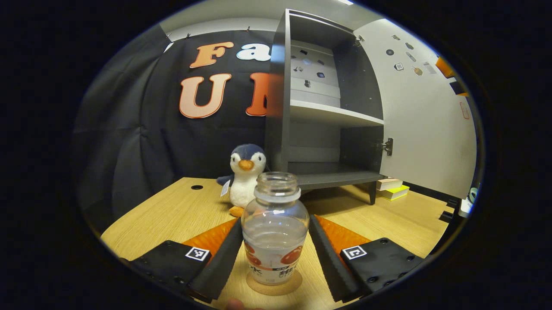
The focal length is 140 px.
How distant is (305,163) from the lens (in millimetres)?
565

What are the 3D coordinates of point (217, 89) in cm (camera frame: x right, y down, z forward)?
(-32.6, -43.0, 64.0)

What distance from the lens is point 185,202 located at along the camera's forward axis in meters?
0.39

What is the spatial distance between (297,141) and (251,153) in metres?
0.29

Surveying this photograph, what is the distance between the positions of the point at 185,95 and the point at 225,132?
390 mm

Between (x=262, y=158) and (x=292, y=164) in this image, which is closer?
(x=262, y=158)

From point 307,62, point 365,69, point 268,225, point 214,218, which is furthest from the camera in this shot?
point 307,62

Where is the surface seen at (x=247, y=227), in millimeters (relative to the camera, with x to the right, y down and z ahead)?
(-25, 71, 104)

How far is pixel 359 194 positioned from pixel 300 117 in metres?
0.46

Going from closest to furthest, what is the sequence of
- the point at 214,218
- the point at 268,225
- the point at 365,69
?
1. the point at 268,225
2. the point at 214,218
3. the point at 365,69

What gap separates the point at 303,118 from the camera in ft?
1.46

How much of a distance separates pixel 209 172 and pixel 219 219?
454 millimetres

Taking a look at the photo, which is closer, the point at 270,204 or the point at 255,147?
the point at 270,204

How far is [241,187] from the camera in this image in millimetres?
367

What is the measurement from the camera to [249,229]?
102 millimetres

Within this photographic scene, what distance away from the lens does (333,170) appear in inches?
17.62

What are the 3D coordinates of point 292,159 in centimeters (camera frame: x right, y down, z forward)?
(7.5, 1.8, 59.9)

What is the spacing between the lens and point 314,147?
23.72 inches

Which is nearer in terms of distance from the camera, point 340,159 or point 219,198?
point 219,198

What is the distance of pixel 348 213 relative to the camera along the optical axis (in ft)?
1.21

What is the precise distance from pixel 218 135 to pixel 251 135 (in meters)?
0.18

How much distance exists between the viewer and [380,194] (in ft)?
1.52

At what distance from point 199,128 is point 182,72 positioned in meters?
0.49
